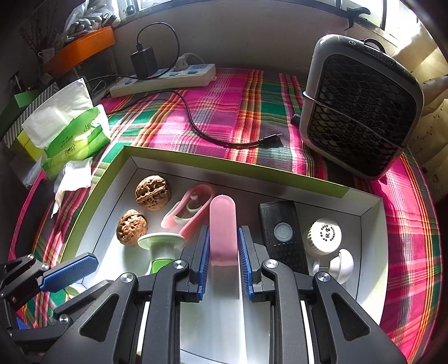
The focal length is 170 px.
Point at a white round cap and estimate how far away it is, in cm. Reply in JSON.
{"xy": [323, 235], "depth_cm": 10.4}
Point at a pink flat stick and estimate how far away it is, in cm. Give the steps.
Pixel: (223, 221)
Edge pixels: (223, 195), (224, 265)
Span in pixels = sqrt((224 - 223)**2 + (265 - 195)**2) = 70 px
Physical span ~ 4.8 cm
Depth = focal length * physical span / span in pixels = 170 * 4.8 / 70 = 11.7 cm
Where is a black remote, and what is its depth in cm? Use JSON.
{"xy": [281, 232], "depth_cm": 10.6}
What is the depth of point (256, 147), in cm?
17.9
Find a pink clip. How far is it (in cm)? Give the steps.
Pixel: (190, 212)
Edge pixels: (180, 201), (202, 220)
Span in pixels = sqrt((202 - 180)**2 + (220 - 201)**2) = 29 px
Physical span ~ 2.2 cm
Depth = focal length * physical span / span in pixels = 170 * 2.2 / 29 = 12.9 cm
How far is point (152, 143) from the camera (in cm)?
19.3
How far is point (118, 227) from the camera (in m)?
0.114
